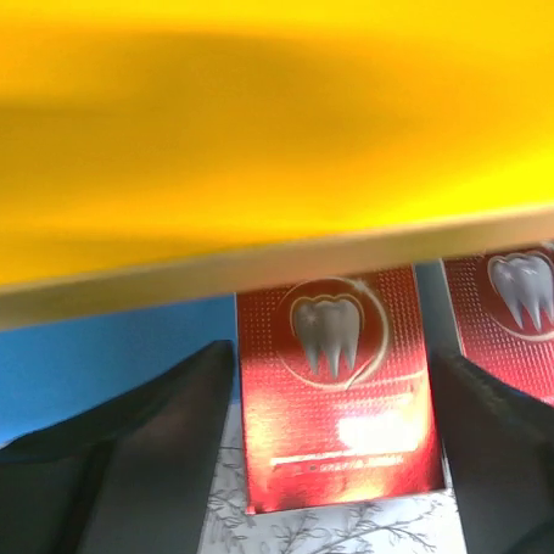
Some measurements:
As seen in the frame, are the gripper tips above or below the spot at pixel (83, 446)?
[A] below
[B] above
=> [B]
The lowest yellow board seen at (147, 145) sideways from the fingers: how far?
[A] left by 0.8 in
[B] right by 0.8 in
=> [A]
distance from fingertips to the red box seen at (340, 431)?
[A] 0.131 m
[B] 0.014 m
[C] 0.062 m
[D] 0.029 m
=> [D]
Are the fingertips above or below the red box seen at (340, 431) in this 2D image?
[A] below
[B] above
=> [B]
